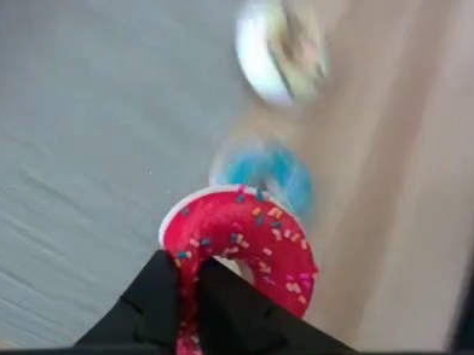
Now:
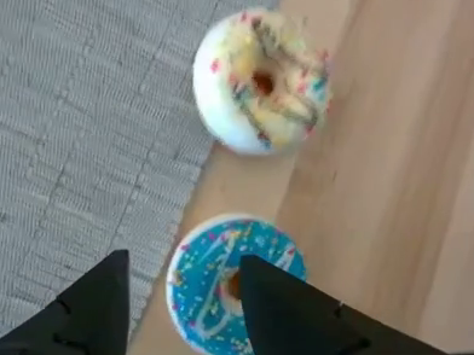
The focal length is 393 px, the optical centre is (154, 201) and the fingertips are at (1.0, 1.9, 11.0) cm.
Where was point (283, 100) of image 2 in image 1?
[301, 61]
